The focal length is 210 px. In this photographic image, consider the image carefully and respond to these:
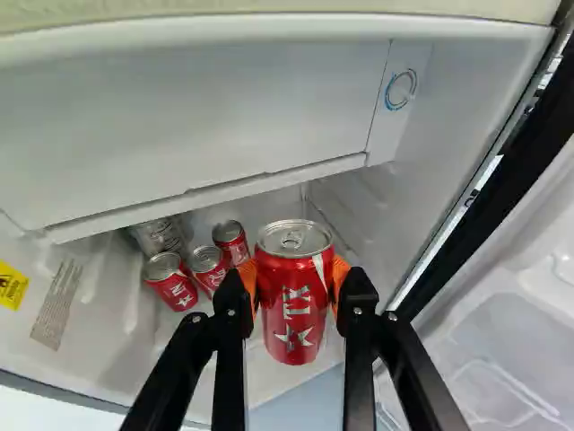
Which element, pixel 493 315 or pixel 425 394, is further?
pixel 493 315

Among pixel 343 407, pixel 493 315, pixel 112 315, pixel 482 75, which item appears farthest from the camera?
pixel 112 315

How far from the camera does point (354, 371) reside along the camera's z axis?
95 mm

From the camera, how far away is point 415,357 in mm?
100

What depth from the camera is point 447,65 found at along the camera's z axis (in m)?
0.194

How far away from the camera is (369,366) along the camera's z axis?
97mm

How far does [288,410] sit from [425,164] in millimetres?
692

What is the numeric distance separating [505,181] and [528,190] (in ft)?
0.059

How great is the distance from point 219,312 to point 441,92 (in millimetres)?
274

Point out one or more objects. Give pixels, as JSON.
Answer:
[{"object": "red can", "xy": [293, 310]}]

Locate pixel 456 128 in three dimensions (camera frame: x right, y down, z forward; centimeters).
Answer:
(15.6, -9.2, 20.5)

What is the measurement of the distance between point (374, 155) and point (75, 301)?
0.366 meters

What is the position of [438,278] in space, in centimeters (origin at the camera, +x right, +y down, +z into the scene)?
(18.8, 7.2, 28.2)

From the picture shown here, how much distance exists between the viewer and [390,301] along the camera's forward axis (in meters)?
0.382

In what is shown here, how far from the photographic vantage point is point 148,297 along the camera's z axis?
34.7 cm

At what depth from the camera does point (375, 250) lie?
38.0 centimetres

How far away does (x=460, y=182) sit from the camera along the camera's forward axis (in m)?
0.220

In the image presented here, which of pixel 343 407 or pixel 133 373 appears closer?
pixel 343 407
